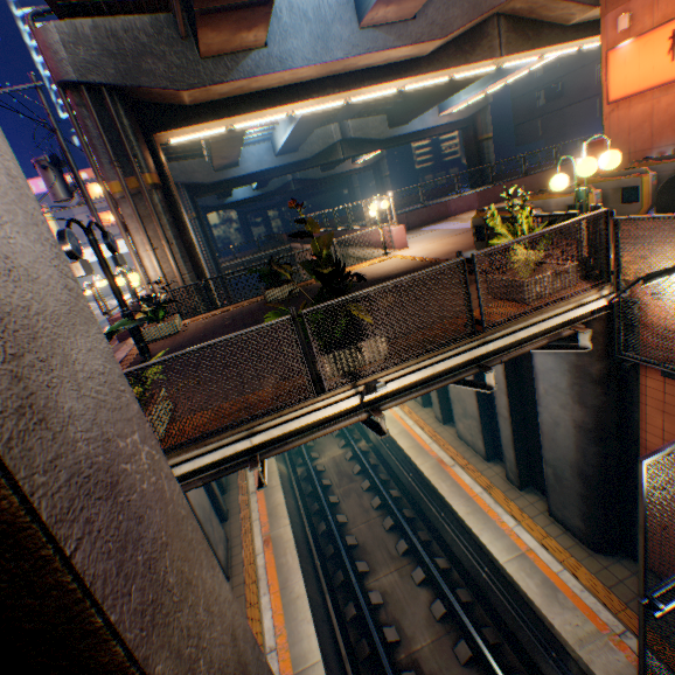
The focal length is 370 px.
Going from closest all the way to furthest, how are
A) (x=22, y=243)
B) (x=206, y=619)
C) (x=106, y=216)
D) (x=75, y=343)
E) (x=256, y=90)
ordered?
(x=22, y=243)
(x=75, y=343)
(x=206, y=619)
(x=256, y=90)
(x=106, y=216)

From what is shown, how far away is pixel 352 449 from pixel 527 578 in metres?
8.73

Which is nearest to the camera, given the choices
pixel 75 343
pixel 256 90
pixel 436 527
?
pixel 75 343

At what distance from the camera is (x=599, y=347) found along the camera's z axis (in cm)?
665

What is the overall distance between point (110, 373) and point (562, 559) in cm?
1002

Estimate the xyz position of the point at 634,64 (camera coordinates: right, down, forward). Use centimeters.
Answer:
(959, -879, 1205)

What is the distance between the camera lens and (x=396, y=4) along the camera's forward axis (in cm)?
1180

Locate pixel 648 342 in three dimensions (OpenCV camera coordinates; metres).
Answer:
(4.90, 0.08, 5.89)

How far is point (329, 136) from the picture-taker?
33881 mm

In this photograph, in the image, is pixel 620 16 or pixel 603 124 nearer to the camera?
pixel 620 16

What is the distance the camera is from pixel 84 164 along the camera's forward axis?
61.7 metres

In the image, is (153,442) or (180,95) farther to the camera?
(180,95)

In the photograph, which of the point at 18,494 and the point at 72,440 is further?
the point at 72,440

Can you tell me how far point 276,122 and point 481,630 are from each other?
30598mm

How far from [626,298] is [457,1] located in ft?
44.5

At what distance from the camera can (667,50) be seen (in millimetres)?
11164

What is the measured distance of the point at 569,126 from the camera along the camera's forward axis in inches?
1607

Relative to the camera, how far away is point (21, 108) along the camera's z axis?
189 ft

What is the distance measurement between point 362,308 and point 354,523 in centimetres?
1002

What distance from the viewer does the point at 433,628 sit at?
29.4ft

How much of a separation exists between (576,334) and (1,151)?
310 inches

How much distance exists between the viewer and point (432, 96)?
90.8 ft

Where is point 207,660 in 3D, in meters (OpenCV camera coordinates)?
(-0.88, 2.19, 2.54)
